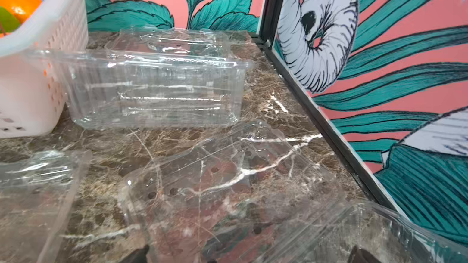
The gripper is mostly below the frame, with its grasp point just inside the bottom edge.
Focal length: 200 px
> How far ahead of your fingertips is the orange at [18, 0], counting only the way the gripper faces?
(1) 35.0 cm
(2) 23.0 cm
2
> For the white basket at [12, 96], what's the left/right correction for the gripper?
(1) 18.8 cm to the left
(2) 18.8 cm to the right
1
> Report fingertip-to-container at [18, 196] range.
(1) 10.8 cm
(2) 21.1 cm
2
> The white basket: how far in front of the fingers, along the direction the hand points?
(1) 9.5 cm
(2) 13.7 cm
1
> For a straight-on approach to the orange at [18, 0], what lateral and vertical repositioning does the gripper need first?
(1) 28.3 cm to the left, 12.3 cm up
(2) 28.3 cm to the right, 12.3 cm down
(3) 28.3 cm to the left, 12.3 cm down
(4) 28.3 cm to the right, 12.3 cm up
1
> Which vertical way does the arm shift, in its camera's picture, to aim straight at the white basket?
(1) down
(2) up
2
